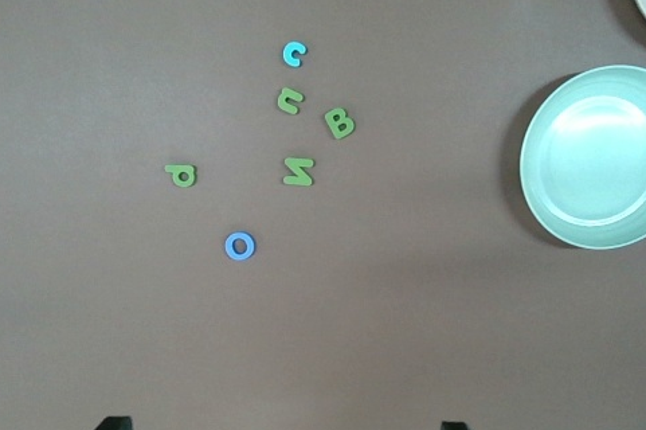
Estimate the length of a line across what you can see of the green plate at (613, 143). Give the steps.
Actual size ≈ 19.6 cm
Edges: (609, 66), (609, 247)
Size in the image = 247 − 66 = 181 px
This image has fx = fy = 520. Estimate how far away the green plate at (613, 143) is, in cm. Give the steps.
Depth = focal length × actual size ÷ size in the image = 520 × 19.6 ÷ 181 = 56.3 cm
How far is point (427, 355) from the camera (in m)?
0.631
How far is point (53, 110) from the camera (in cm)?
56.9
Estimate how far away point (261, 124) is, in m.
0.575
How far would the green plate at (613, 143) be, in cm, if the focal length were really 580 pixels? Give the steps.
Depth = focal length × actual size ÷ size in the image = 580 × 19.6 ÷ 181 = 62.8 cm
